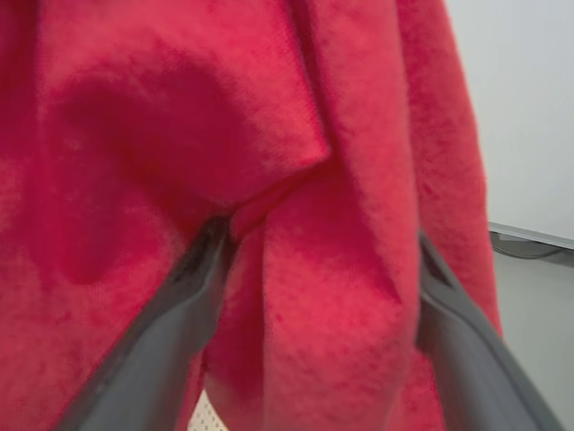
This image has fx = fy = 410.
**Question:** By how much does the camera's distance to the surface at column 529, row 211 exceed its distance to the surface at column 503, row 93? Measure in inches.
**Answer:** 3.6 inches

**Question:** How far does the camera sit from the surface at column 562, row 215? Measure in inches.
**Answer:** 24.6 inches

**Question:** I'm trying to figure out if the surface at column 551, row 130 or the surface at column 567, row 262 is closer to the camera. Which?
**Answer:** the surface at column 551, row 130

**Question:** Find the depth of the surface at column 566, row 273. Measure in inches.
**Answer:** 27.0 inches

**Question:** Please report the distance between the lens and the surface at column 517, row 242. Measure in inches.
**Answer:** 29.1 inches

